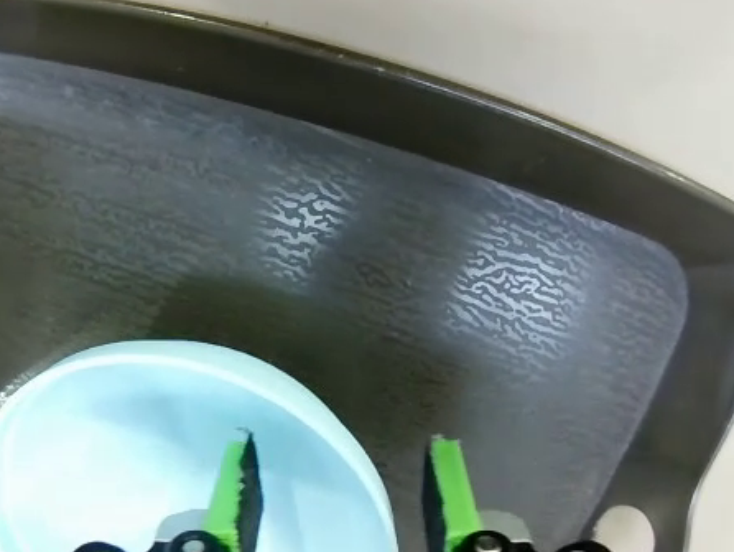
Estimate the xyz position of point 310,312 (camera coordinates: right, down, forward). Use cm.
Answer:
(-1.6, 1.0, 17.3)

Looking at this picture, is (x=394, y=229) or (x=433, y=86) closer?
(x=433, y=86)

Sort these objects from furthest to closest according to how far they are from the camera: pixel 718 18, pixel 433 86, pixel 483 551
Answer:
pixel 718 18, pixel 433 86, pixel 483 551

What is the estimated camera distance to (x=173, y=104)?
0.159m

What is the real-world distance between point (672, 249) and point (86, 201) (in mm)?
177

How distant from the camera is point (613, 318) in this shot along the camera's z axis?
6.83 inches

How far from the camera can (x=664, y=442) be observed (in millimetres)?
173

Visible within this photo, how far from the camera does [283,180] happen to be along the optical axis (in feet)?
0.538

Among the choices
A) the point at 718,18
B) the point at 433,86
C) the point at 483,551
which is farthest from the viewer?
the point at 718,18

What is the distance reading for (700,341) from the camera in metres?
0.167

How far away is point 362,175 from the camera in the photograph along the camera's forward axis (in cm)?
16.4

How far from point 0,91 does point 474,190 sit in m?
0.148

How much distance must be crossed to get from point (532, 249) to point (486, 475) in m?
0.075

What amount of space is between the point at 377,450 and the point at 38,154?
0.141 m

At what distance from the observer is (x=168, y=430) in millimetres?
144

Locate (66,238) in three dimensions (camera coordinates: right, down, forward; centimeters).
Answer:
(-9.2, -1.2, 16.7)

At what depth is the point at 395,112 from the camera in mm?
146

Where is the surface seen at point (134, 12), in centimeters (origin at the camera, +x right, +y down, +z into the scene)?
(-5.5, -6.5, 12.8)

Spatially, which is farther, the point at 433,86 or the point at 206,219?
the point at 206,219

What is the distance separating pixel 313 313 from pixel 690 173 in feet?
0.407

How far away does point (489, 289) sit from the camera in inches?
6.74

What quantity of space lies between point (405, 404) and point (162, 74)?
0.394 ft

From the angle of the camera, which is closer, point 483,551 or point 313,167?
point 483,551
